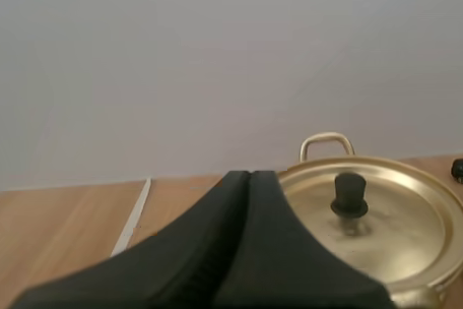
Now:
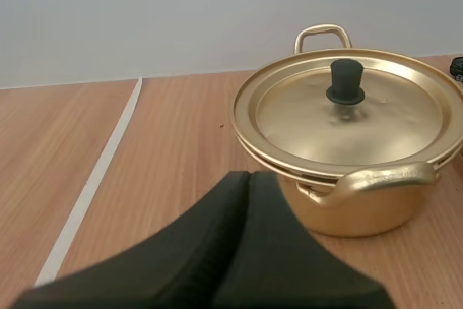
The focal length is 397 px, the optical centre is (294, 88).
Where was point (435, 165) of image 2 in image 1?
[438, 287]
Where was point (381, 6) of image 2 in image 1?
[381, 110]
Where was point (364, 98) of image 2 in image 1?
[367, 210]
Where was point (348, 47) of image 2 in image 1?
[351, 154]
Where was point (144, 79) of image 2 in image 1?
[153, 180]
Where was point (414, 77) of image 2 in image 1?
[417, 187]
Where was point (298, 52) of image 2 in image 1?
[302, 159]
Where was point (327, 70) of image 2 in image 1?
[331, 180]
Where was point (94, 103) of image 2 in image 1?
[103, 205]
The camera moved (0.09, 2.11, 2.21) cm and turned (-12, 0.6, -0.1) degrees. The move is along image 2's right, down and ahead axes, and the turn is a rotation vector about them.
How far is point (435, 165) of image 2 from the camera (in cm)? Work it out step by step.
In image 1: (438, 287)
Lens distortion: small
Corrected for the turn = (438, 287) rotated by (12, -0.6, 0.1) degrees = (422, 191)
Shift in y = 191 - 165 = 26 px
Pixels from centre = 191 - 88 = 103 px
Depth = (focal length × move down - pixels from centre × move ahead) / shift = (397 × 2.11 - 103 × 2.21) / 26 = (837.67 - 227.63) / 26 = 610.04 / 26 = 23.5 cm
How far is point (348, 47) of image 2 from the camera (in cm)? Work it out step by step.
In image 1: (351, 154)
Lens distortion: small
Corrected for the turn = (351, 154) rotated by (12, -0.6, 0.1) degrees = (346, 70)
Shift in y = 70 - 47 = 23 px
Pixels from centre = 70 - 88 = -18 px
Depth = (focal length × move down - pixels from centre × move ahead) / shift = (397 × 2.11 - (-18) × 2.21) / 23 = (837.67 - (-39.78)) / 23 = 877.45 / 23 = 38.1 cm
